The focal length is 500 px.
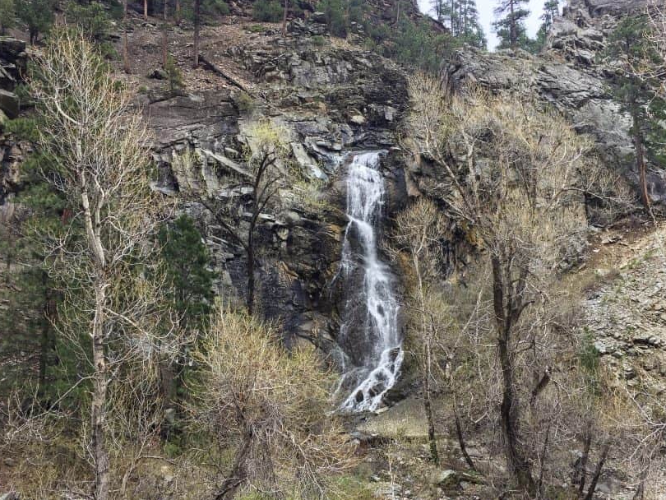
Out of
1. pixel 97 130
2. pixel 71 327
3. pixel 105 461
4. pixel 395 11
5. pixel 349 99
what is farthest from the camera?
pixel 395 11

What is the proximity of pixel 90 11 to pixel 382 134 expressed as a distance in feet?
59.4

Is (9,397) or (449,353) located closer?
(9,397)

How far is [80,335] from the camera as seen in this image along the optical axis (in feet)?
44.8

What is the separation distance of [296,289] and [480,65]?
20669 mm

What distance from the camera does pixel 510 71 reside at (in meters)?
33.3

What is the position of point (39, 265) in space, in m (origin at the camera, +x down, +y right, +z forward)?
(0.38, -7.32, 12.80)

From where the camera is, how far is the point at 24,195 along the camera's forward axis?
15.4 m

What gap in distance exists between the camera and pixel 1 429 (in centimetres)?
1391

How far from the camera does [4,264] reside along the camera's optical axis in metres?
20.4

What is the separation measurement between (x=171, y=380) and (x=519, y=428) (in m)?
10.1

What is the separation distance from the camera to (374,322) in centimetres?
2452

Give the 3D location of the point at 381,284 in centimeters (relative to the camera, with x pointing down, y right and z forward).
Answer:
(181, 257, 2560)

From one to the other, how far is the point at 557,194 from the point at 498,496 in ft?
26.7

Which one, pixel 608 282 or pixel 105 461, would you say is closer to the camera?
pixel 105 461

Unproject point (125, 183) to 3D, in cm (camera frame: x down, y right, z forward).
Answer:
(-135, -421, 1029)

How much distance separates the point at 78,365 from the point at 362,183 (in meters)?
19.1

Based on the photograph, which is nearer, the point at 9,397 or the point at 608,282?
the point at 9,397

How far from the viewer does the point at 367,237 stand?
27.1m

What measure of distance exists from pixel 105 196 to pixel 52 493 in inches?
310

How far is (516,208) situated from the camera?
52.0 feet

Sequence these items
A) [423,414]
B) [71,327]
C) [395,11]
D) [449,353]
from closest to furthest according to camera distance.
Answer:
[71,327], [449,353], [423,414], [395,11]

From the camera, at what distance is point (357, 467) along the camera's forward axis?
1638 cm
